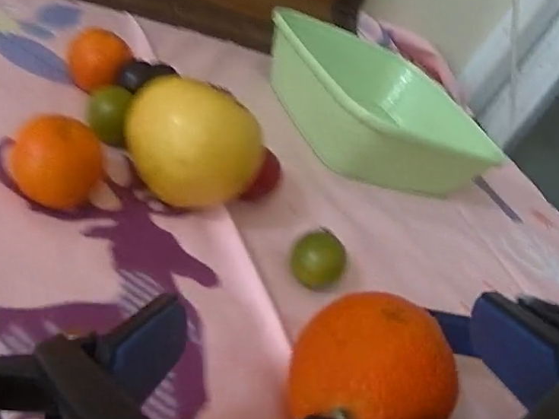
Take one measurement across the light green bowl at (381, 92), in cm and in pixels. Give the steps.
Actual size ≈ 17.9 cm
Opposite edges: (271, 70), (487, 168)
Size in the image = √((487 - 271)² + (168 - 70)²) = 237 px
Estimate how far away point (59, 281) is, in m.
0.190
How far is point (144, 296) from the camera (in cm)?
20.8
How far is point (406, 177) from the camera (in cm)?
40.0
